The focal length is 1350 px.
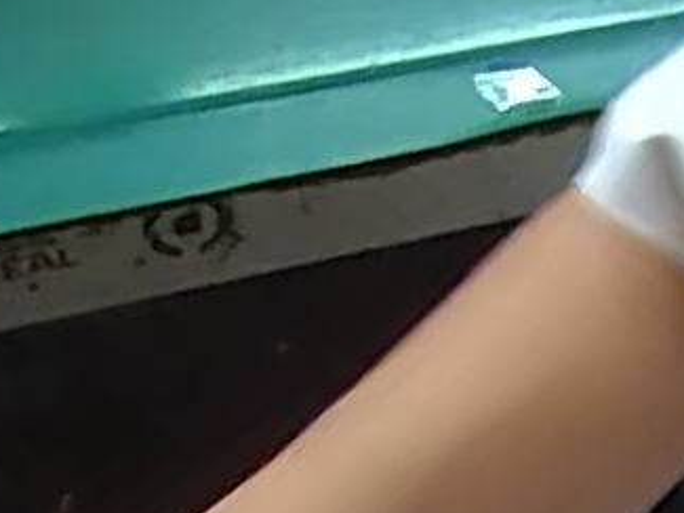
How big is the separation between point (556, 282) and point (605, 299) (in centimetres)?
1.3

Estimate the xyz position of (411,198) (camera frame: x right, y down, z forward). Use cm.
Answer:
(3.0, -2.4, 56.9)

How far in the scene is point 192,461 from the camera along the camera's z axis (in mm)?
637

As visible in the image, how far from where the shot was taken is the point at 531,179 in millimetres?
576

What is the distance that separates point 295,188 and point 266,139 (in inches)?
2.04

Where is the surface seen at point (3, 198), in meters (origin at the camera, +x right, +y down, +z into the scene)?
(-0.129, -0.022, 0.546)

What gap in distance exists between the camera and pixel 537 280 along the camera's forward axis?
351 mm

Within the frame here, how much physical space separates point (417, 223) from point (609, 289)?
237 millimetres

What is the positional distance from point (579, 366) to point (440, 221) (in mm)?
258

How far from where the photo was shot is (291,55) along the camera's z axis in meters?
0.613

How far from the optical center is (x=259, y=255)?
0.571m

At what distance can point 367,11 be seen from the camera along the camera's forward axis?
64.0 centimetres

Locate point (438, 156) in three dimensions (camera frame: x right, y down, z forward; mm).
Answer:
(40, -41, 555)

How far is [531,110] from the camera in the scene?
56.5cm

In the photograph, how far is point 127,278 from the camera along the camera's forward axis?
0.558 meters

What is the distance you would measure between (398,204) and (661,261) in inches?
8.67

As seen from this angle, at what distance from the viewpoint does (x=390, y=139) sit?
0.610m

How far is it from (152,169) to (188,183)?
0.018 meters
